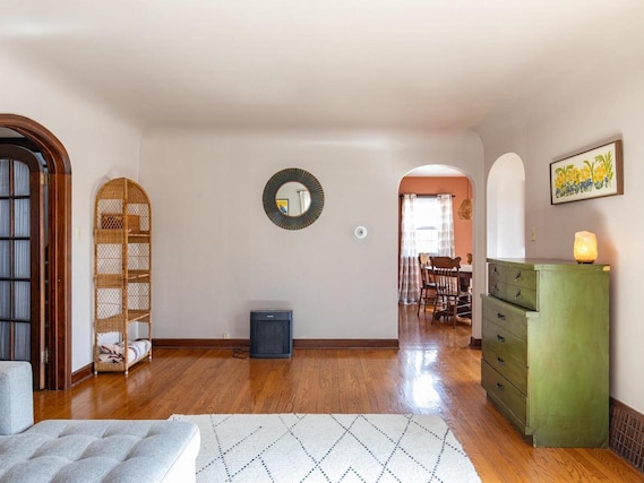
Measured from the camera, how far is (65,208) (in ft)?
11.1

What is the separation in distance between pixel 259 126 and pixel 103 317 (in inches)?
96.9

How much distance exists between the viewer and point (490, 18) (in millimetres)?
2164

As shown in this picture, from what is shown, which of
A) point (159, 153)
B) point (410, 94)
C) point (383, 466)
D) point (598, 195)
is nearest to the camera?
point (383, 466)

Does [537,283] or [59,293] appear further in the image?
[59,293]

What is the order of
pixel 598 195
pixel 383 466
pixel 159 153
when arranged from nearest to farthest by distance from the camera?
pixel 383 466
pixel 598 195
pixel 159 153

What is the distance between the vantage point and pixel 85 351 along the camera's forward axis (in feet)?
12.0

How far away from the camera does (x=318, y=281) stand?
4647mm

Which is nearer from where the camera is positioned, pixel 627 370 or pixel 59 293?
pixel 627 370

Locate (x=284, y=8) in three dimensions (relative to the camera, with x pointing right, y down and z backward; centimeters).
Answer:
(-20, -122, -210)

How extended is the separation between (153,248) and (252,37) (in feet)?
9.92

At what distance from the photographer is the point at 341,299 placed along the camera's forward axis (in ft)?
15.2

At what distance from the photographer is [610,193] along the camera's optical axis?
2436mm

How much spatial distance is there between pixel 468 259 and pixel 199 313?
191 inches

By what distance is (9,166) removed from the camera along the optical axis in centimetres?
337

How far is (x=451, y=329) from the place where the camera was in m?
5.53

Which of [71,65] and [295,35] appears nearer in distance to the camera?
[295,35]

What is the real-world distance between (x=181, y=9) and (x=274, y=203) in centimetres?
263

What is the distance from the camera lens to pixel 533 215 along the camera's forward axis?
342 cm

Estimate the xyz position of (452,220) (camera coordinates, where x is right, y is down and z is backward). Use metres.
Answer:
(2.53, -0.42, -7.71)

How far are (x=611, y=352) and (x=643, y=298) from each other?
441 millimetres

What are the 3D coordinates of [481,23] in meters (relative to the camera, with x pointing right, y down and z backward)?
(0.89, -1.22, -2.21)

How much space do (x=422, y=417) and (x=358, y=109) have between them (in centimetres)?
263
